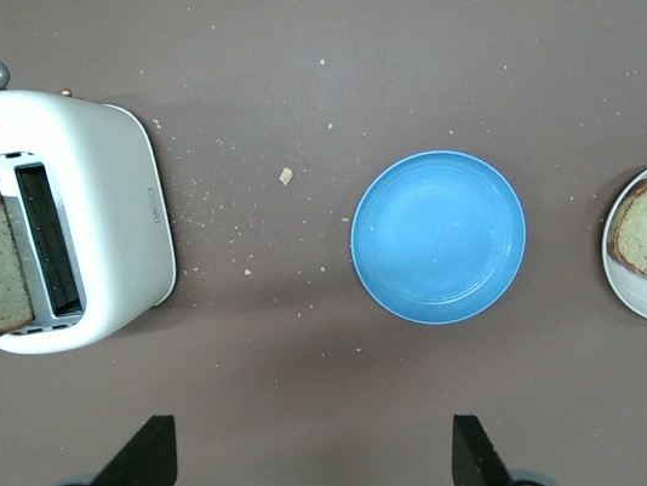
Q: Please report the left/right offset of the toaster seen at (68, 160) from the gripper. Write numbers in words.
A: twenty-two centimetres left
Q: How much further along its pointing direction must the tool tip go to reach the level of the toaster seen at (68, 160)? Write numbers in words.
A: twenty-two centimetres
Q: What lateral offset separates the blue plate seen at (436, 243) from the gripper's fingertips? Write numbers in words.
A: twelve centimetres right
